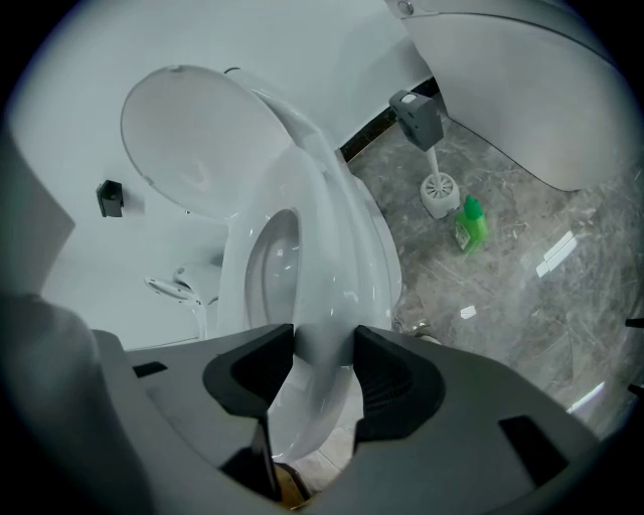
Query: depth check: the surface at (433, 162) beyond the brush located at (438, 192)?
Result: no
Query: How far into the scene is the surface at (255, 164), counting from the camera?
Result: 30.0 centimetres
Query: What's the as-the-crow-flies distance from the surface at (441, 342) to the brush located at (438, 192)?
Result: 41.9 centimetres
Query: How far is the surface at (225, 195) from me, looking through this camera?
Result: 34.2 centimetres
Query: What's the distance between the surface at (225, 195) and the surface at (433, 162)?
Result: 50.5 centimetres
